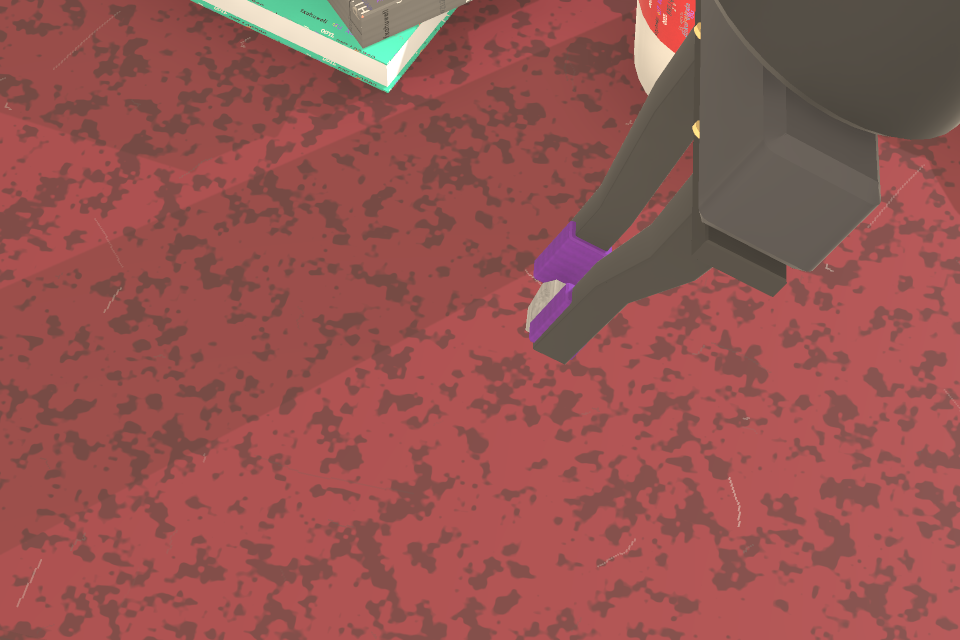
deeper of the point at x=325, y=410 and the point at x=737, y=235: The point at x=325, y=410.
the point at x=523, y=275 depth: 44.9 in.
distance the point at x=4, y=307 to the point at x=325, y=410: 5.3 in.
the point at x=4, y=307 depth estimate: 44.6 in.
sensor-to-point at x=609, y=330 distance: 44.3 in.
